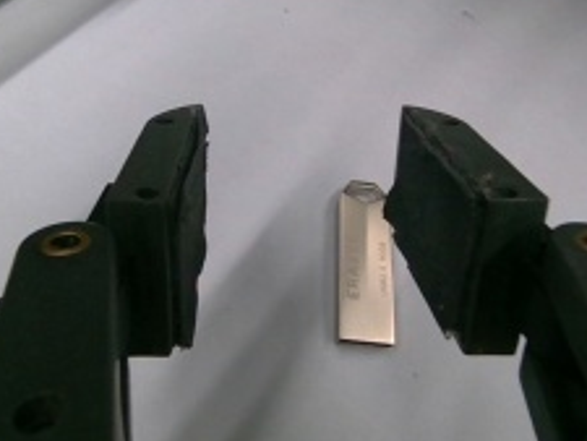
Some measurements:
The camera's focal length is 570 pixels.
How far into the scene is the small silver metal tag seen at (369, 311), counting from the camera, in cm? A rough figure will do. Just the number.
12

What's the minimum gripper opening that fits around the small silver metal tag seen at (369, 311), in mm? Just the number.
12

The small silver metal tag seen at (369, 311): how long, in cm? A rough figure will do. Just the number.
4

